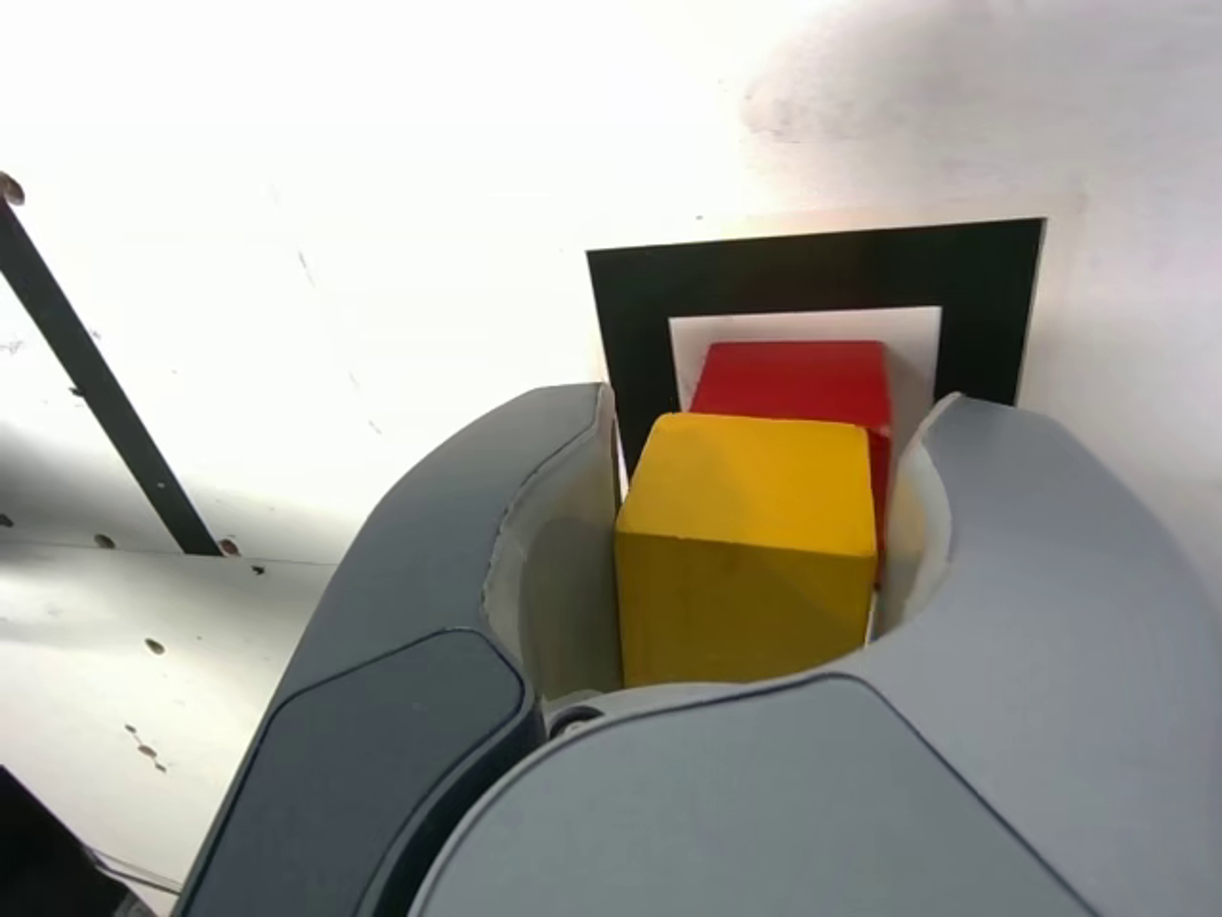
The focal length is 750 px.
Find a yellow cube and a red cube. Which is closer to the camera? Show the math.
Yellow cube: pixel (745, 526), depth ≈ 11.3 cm
Red cube: pixel (787, 381), depth ≈ 16.3 cm
Depths: 11.3 < 16.3
Closer: yellow cube
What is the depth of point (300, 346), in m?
0.217
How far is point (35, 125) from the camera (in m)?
0.196
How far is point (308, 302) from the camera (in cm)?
20.8
